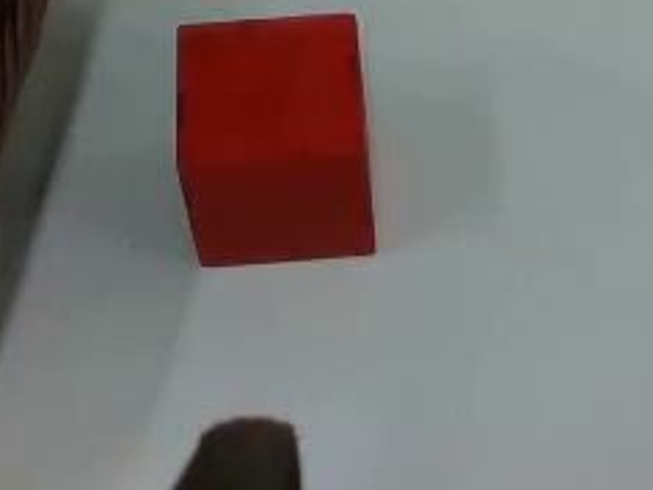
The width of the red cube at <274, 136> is 1.9 in.
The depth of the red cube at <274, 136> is 17.1 in.
